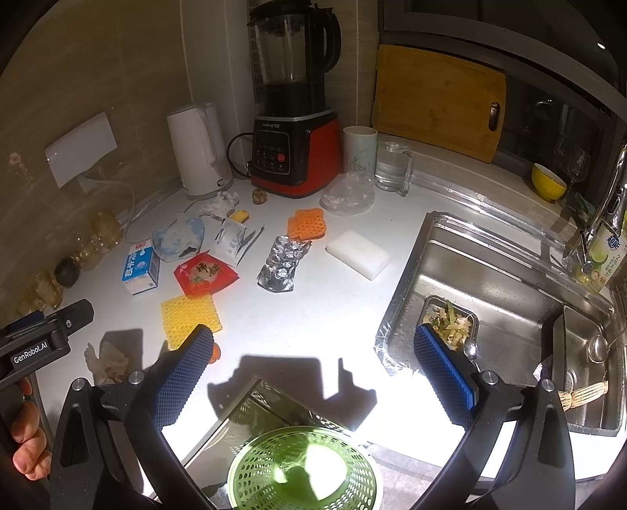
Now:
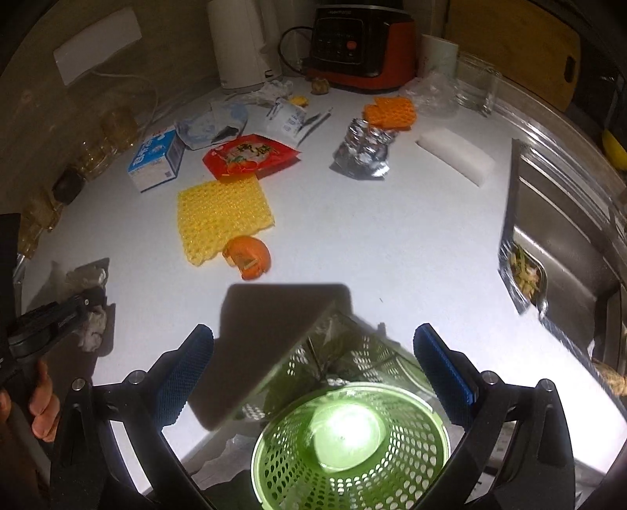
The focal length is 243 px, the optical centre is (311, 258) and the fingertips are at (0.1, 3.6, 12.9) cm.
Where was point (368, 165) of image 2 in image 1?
[283, 280]
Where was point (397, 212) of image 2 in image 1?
[299, 315]
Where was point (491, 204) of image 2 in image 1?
[380, 293]
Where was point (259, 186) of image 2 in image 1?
[212, 301]
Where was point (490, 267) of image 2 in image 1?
[365, 346]
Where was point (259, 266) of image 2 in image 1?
[213, 356]
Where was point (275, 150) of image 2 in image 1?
[221, 270]
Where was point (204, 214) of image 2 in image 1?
[180, 321]
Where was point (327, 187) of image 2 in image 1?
[254, 300]
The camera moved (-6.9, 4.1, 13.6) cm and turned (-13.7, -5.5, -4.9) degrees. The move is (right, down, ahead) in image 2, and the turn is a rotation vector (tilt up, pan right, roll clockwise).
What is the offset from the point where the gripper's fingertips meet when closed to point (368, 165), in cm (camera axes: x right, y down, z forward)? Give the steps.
Match in image 1: (283, 280)
Lens distortion: too large to triangulate
Depth by eye ~ 23.5 cm
Right of the camera ~ 5.9 cm
Down from the camera ~ -9.7 cm
Offset = (right, down, depth) - fingertips = (5.9, -9.7, 23.5) - (0.1, 3.6, 12.9) = (5.8, -13.3, 10.6) cm
Between the fingers? no
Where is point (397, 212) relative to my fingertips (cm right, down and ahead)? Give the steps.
Match in image 1: (299, 315)
Lens distortion: too large to triangulate
Depth by eye ~ 21.5 cm
Right of the camera ~ 8.1 cm
Down from the camera ~ -4.4 cm
Offset = (right, down, depth) - fingertips = (8.1, -4.4, 21.5) - (0.1, 3.6, 12.9) = (8.0, -8.0, 8.6) cm
Between the fingers? no
